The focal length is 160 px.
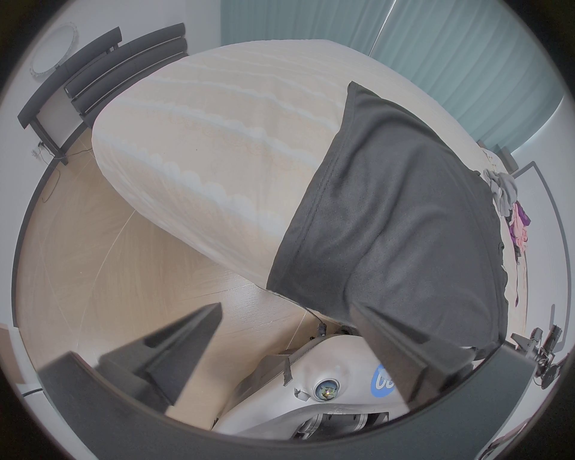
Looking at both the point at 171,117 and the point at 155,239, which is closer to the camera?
the point at 171,117

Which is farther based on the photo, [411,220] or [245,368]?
[245,368]

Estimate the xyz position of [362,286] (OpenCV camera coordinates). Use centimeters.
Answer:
(6.6, 5.0, 12.5)

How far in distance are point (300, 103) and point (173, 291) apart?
626 mm

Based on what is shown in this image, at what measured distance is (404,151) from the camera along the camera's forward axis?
0.609ft

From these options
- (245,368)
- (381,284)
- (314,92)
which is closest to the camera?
(381,284)

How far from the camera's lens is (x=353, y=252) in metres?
0.12

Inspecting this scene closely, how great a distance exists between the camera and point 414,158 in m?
0.19

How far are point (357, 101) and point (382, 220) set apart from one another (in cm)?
22.7

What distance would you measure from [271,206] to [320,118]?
5.84 inches

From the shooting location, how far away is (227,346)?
43.4cm

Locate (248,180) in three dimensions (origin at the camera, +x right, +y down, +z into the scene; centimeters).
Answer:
(-3.4, -4.3, 13.1)

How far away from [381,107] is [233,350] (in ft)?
2.52

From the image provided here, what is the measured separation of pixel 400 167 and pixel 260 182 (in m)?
0.18

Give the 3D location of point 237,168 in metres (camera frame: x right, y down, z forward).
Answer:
(-0.045, -0.056, 0.132)

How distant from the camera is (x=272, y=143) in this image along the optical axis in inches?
5.76

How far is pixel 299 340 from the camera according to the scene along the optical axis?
499 millimetres

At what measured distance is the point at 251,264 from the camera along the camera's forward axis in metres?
0.16

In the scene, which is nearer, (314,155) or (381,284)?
(381,284)

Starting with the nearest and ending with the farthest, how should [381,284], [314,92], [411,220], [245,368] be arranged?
[381,284]
[411,220]
[314,92]
[245,368]

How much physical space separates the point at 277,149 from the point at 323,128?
0.07 metres

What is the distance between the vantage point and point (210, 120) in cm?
14.3

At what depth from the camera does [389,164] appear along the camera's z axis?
16.5 centimetres
